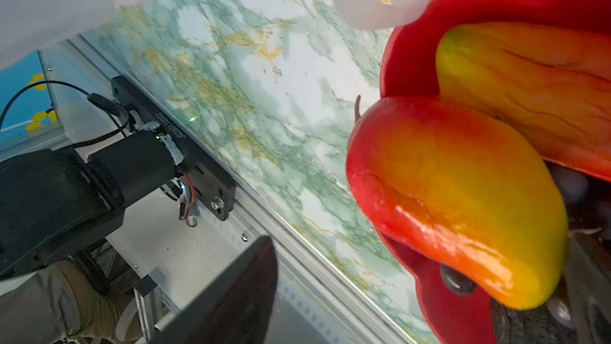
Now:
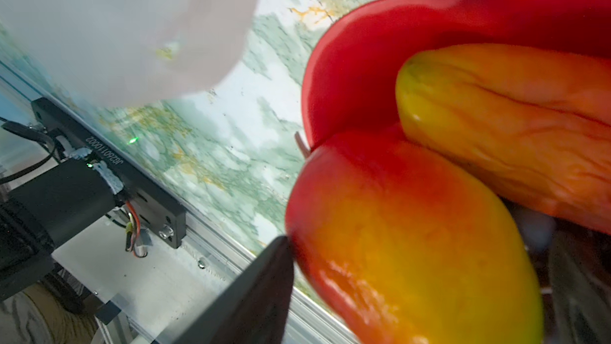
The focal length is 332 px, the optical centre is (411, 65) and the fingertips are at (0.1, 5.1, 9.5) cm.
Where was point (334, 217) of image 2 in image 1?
[398, 153]
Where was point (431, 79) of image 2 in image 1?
[469, 43]
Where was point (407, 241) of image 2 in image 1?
[462, 163]
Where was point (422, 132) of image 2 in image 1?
[461, 86]
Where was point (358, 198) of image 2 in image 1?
[417, 137]
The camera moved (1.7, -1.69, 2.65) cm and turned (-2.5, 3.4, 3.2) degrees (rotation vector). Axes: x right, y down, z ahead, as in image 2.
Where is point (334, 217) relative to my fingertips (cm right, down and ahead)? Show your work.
Same point in image 1: (398, 153)
Lens distortion: small
Corrected for the turn = (398, 153) rotated by (2.5, -3.4, -3.2) degrees = (383, 139)
Parallax in y = 139 − 217 = -78 px
Pixels from centre = 139 − 65 = 74 px
Depth = (focal length × move down − pixels from centre × move ahead) ÷ parallax = (332 × (-1.69) − 74 × 2.65) ÷ (-78) = (-561.08 − 196.1) ÷ (-78) = -757.18 ÷ (-78) = 9.7 cm
Right of the camera ≈ -2.3 cm
Down from the camera ≈ 4.2 cm
Offset = (right, down, depth) − fingertips = (-2.3, 4.2, 9.7) − (0.1, 5.1, 9.5) = (-2.4, -0.9, 0.2) cm
Between the fingers? maybe
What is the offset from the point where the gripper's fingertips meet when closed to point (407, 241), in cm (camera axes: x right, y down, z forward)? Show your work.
Same point in image 1: (462, 163)
Lens distortion: small
Corrected for the turn = (462, 163) rotated by (2.5, -3.4, -3.2) degrees = (446, 144)
Parallax in y = 144 − 241 = -97 px
Pixels from centre = 144 − 65 = 79 px
Depth = (focal length × move down − pixels from centre × move ahead) ÷ parallax = (332 × (-1.69) − 79 × 2.65) ÷ (-97) = (-561.08 − 209.35) ÷ (-97) = -770.43 ÷ (-97) = 7.9 cm
Right of the camera ≈ -0.1 cm
Down from the camera ≈ 3.9 cm
Offset = (right, down, depth) − fingertips = (-0.1, 3.9, 7.9) − (0.1, 5.1, 9.5) = (-0.2, -1.2, -1.6) cm
Between the fingers? maybe
